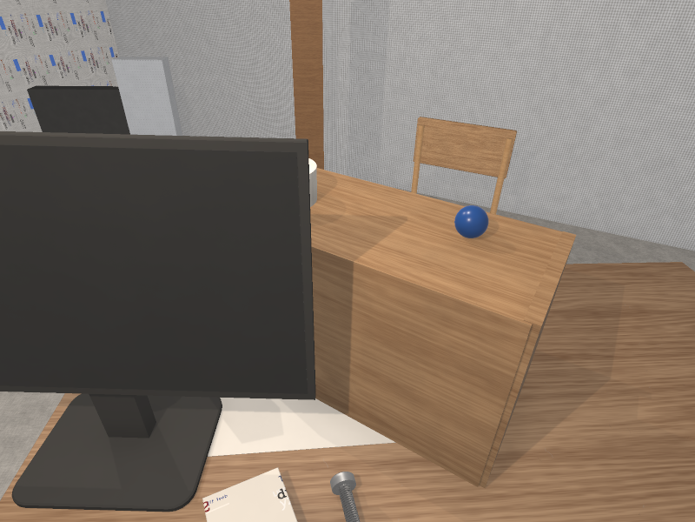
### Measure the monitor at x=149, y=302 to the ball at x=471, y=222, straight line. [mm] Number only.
363

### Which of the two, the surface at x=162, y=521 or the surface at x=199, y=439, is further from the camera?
surface at x=199, y=439

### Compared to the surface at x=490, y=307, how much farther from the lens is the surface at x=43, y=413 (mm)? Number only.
1166

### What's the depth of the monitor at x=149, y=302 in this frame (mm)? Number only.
441

